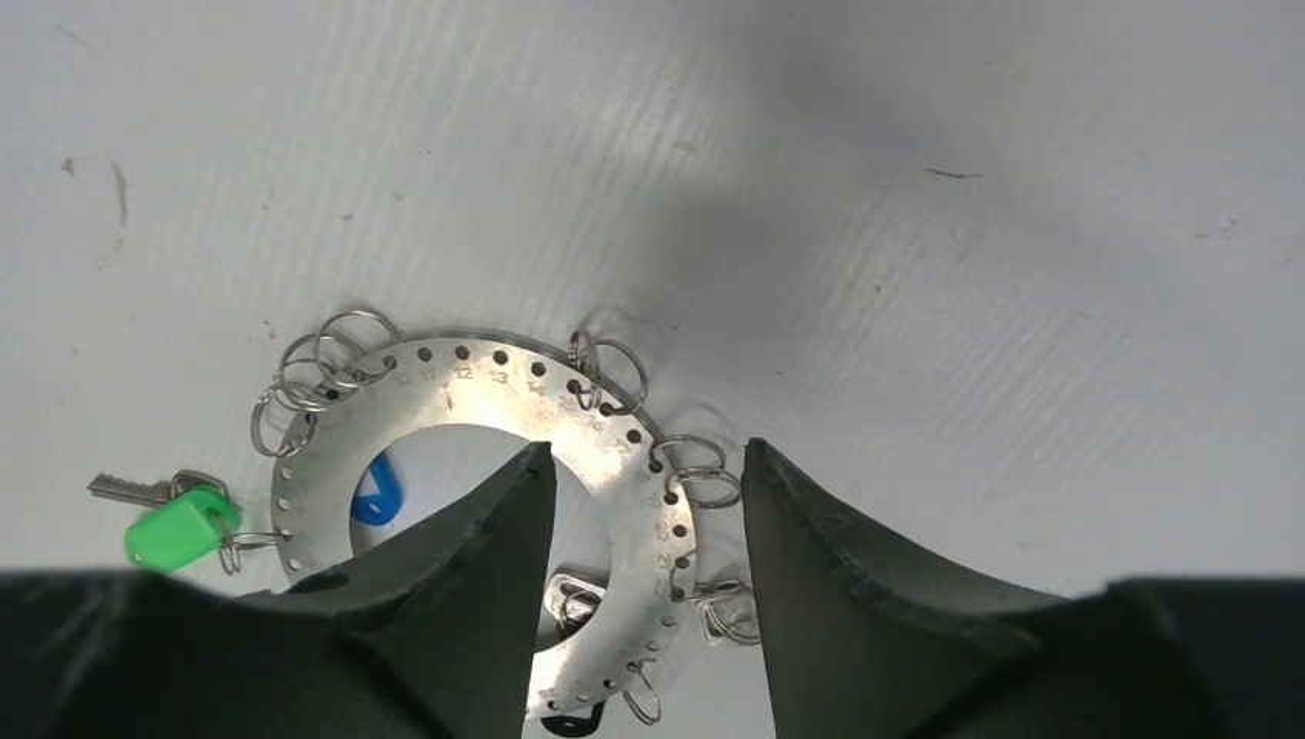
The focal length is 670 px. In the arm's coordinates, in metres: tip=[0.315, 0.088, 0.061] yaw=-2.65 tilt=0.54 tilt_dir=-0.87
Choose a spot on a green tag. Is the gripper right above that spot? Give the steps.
Green tag: at (174, 535)
Where the gripper would land: (669, 384)
Error right in the picture ≈ -0.173 m
Error up in the picture ≈ -0.062 m
Picture right, in the arm's axes = (cos(yaw), sin(yaw)) = (cos(-2.65), sin(-2.65)) = (-0.882, -0.472)
Picture up, in the arm's axes = (-sin(yaw), cos(yaw)) = (0.472, -0.882)
Move = error right * picture right + error up * picture up = -0.173 * (-0.882, -0.472) + (-0.062) * (0.472, -0.882) = (0.123, 0.136) m
New position = tip + move = (0.315, 0.088) + (0.123, 0.136) = (0.438, 0.224) m
Distance to move = sqrt(0.123^2 + 0.136^2) = 0.183 m
Lined up (within 0.02 m)? 0.183 >= 0.02, so no
